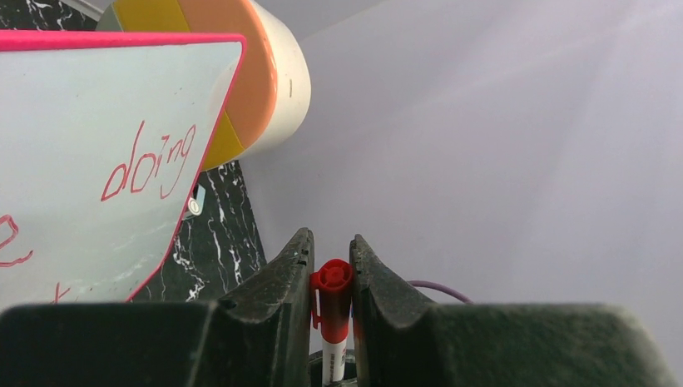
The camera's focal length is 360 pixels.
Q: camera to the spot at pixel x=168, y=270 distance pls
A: Roughly 49cm.
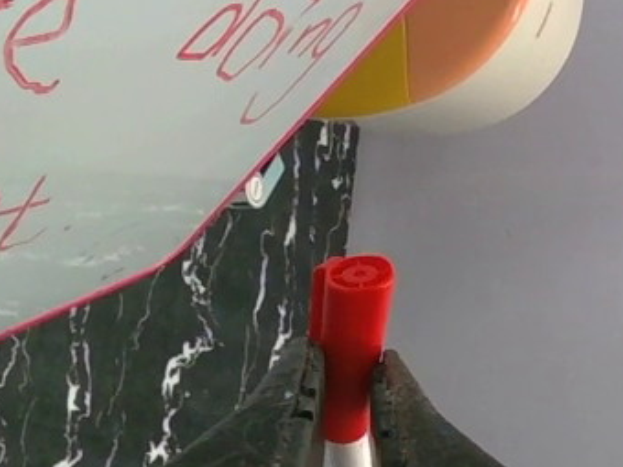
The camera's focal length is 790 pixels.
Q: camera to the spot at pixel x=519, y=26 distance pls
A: Roughly 44cm.
